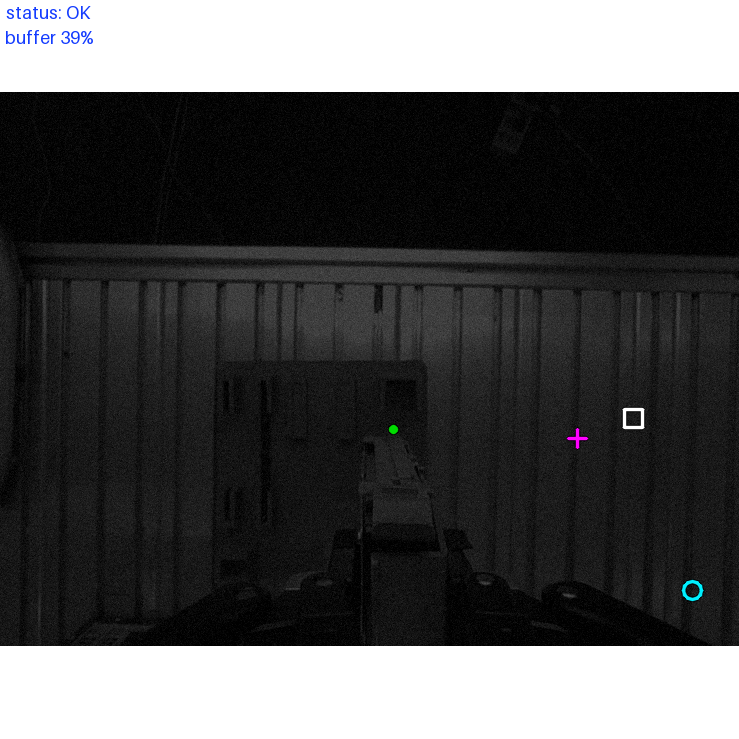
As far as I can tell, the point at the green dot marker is 451 millimeters from the camera.
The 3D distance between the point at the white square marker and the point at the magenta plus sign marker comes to 60 millimeters.
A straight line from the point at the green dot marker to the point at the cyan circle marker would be 345 millimeters long.
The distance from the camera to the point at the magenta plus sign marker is 461 millimeters.
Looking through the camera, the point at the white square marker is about 460 millimeters away.
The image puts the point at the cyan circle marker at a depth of 458 millimeters.
